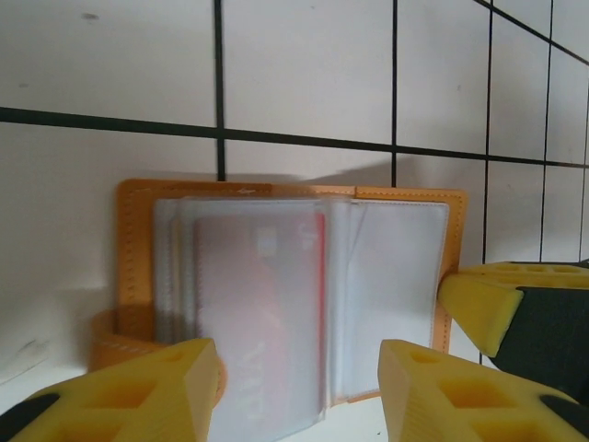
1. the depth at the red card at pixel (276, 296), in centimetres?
approx. 13.8 cm
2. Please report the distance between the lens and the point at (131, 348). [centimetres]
approx. 10.6 cm
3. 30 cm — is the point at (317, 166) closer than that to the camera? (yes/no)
yes
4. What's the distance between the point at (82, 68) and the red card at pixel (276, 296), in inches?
approx. 3.9 in
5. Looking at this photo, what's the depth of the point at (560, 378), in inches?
approx. 5.7 in
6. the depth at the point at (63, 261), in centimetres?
approx. 10.8 cm
